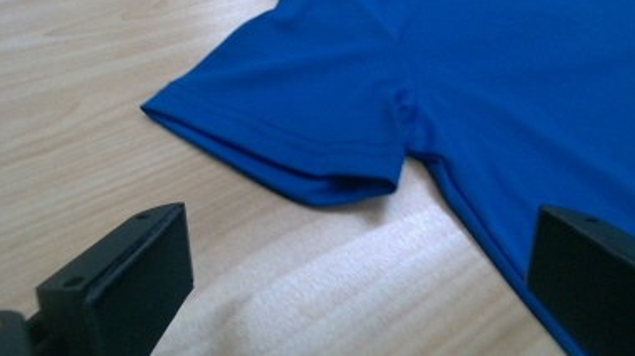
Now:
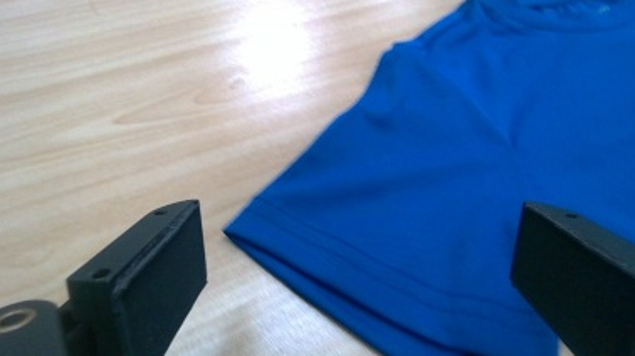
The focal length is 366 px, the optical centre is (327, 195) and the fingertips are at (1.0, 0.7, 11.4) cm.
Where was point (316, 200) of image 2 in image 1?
[225, 84]
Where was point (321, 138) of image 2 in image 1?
[232, 39]
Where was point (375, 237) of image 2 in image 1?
[273, 109]
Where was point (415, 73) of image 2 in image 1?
out of view
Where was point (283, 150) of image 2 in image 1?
[199, 51]
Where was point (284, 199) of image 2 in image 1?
[197, 84]
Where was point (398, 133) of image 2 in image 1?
[300, 34]
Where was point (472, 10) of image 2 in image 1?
out of view
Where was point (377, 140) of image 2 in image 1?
[281, 39]
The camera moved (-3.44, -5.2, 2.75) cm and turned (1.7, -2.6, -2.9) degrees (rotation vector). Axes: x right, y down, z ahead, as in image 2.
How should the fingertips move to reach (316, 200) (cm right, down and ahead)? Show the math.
Same point in image 1: (225, 84)
Lens distortion: small
Without the rotation = (225, 84) rotated by (-1.7, 2.6, 2.9) degrees = (249, 92)
Shift in y = 92 - 200 = -108 px
Pixels from centre = 92 - 195 = -103 px
Depth = (focal length * move down - pixels from centre * move ahead) / shift = (366 * (-5.2) - (-103) * 2.75) / (-108) = (-1903.2 - (-283.25)) / (-108) = -1619.95 / (-108) = 15.0 cm
Right of the camera = (x - centre x) * depth / focal length = (316 - 327) * 15.0 / 366 = -0.5 cm
Down from the camera = (y - centre y) * depth / focal length = (200 - 195) * 15.0 / 366 = 0.2 cm
Offset = (right, down, depth) - fingertips = (-0.5, 0.2, 15.0) - (1.0, 0.7, 11.4) = (-1.5, -0.5, 3.6) cm
Would the fingertips close on that exact spot? no
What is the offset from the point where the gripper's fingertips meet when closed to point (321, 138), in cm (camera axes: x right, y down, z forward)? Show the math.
Same point in image 1: (232, 39)
Lens distortion: small
Without the rotation = (232, 39) rotated by (-1.7, 2.6, 2.9) degrees = (258, 49)
Shift in y = 49 - 138 = -89 px
Pixels from centre = 49 - 195 = -146 px
Depth = (focal length * move down - pixels from centre * move ahead) / shift = (366 * (-5.2) - (-146) * 2.75) / (-89) = (-1903.2 - (-401.5)) / (-89) = -1501.7 / (-89) = 16.9 cm
Right of the camera = (x - centre x) * depth / focal length = (321 - 327) * 16.9 / 366 = -0.3 cm
Down from the camera = (y - centre y) * depth / focal length = (138 - 195) * 16.9 / 366 = -2.6 cm
Offset = (right, down, depth) - fingertips = (-0.3, -2.6, 16.9) - (1.0, 0.7, 11.4) = (-1.3, -3.3, 5.5) cm
Would the fingertips close on that exact spot? no
